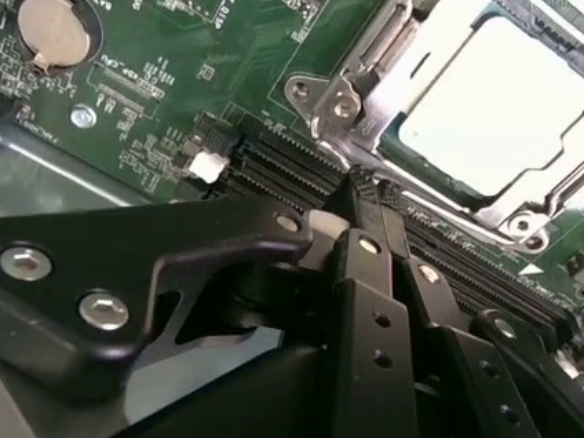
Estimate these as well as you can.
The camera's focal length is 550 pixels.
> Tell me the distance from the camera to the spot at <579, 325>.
7.6 inches.
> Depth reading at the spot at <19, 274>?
2.8 inches.
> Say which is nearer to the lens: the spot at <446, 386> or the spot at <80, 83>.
The spot at <446, 386>.
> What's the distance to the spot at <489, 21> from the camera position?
5.4 inches.
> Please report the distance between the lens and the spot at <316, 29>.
6.0 inches.
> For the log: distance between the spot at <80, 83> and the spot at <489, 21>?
4.7 inches.
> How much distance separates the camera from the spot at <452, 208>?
6.8 inches.
